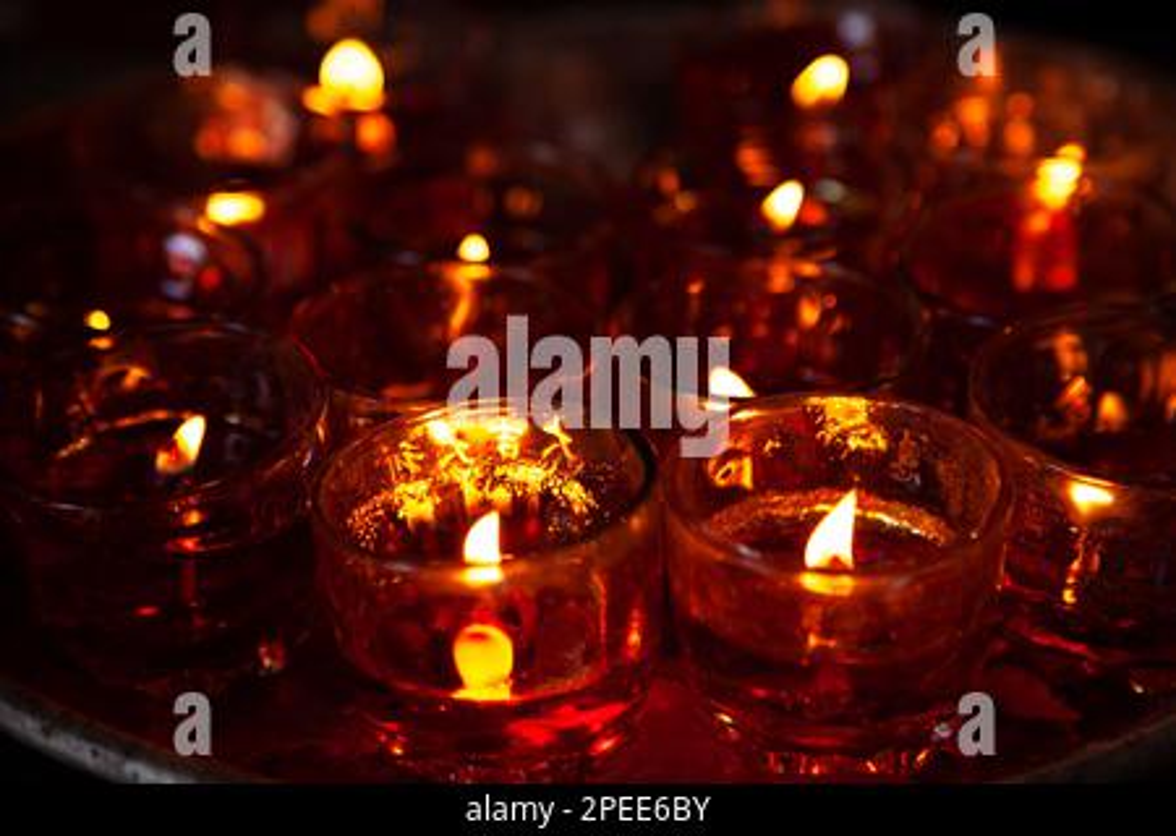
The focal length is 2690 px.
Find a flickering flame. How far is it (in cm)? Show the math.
Location: (834, 536)
Edge pixels: (821, 568), (853, 492)
Span in the image = √((853 - 821)² + (568 - 492)²) = 82 px
Real span ≈ 1.5 cm
Depth = focal length × real span / span in the image = 2690 × 1.5 / 82 = 49.2 cm
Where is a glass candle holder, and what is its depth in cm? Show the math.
Location: (492, 589)
Edge pixels: (440, 411), (550, 777)
Span in the image = √((550 - 440)² + (777 - 411)²) = 382 px
Real span ≈ 6.7 cm
Depth = focal length × real span / span in the image = 2690 × 6.7 / 382 = 47.2 cm
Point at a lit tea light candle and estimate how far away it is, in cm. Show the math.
Location: (834, 576)
Edge pixels: (806, 771), (863, 398)
Span in the image = √((863 - 806)² + (771 - 398)²) = 377 px
Real span ≈ 6.6 cm
Depth = focal length × real span / span in the image = 2690 × 6.6 / 377 = 47.1 cm
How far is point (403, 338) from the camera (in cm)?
57.1
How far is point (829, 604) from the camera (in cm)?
45.7
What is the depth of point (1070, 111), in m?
0.709
